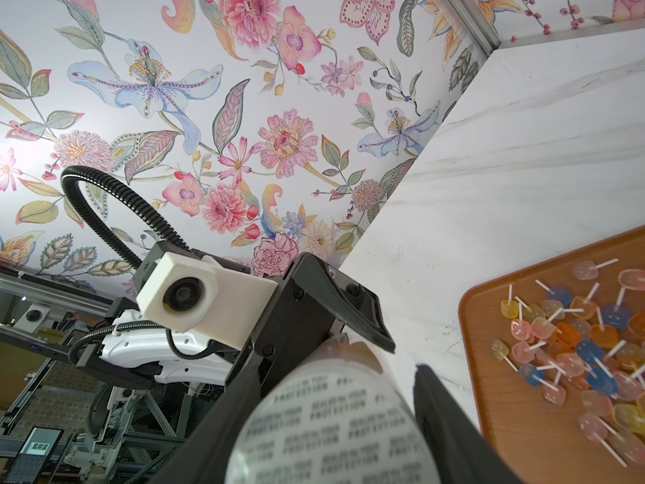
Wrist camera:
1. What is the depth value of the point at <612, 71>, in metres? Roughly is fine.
Around 0.37 metres.
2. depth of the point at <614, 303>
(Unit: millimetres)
About 274 millimetres.
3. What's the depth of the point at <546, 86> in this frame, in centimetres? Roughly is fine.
Looks like 45 centimetres.
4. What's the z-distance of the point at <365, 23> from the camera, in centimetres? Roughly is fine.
Around 59 centimetres.
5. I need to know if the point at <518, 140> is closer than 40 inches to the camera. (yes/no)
Yes.
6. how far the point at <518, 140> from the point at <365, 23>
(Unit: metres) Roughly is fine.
About 0.40 metres.
